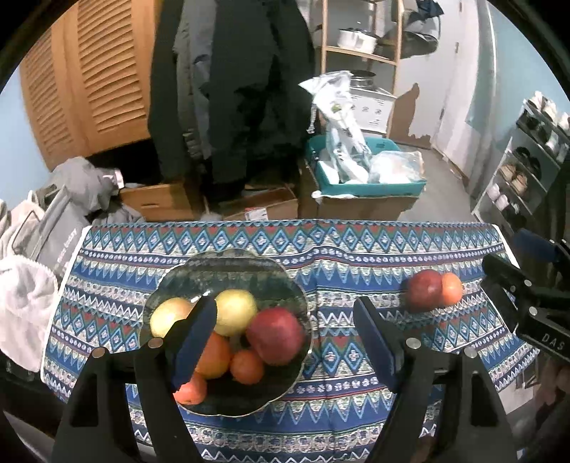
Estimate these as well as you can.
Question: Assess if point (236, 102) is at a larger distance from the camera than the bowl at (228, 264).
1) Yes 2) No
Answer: 1)

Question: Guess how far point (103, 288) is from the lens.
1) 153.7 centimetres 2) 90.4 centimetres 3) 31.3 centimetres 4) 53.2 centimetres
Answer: 3)

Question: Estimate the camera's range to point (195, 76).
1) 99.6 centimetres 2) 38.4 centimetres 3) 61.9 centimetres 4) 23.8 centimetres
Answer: 2)

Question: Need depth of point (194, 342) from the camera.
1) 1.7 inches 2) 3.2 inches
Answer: 2)

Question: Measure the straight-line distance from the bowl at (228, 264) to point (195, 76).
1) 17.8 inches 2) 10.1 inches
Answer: 1)

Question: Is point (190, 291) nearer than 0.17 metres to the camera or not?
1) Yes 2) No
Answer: 2)

